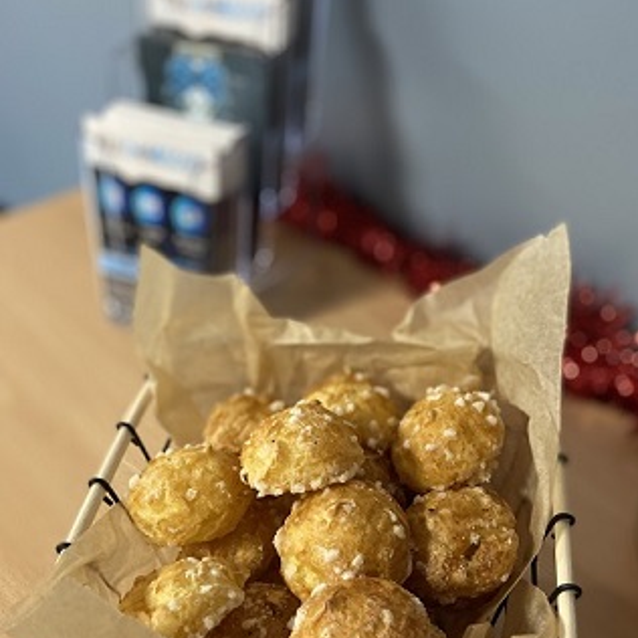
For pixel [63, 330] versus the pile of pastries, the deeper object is pixel [63, 330].
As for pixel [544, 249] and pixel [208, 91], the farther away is pixel [208, 91].
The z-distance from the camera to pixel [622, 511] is 28.4 inches.
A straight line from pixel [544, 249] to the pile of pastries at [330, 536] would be 5.8 inches long.
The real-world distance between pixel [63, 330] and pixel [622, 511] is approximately 11.4 inches.
